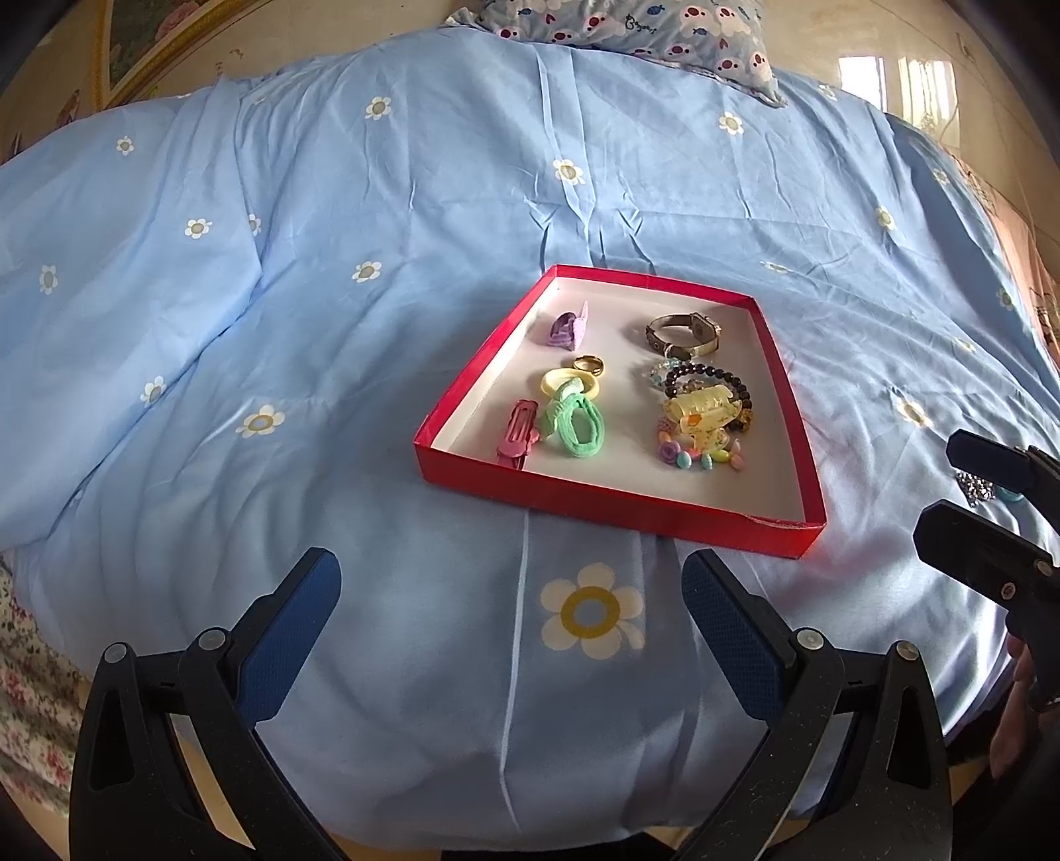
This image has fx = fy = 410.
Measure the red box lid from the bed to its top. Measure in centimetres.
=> 3.2 cm.
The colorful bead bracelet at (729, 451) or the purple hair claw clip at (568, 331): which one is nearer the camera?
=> The colorful bead bracelet.
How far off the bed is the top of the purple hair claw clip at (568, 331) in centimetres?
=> 1.9 cm.
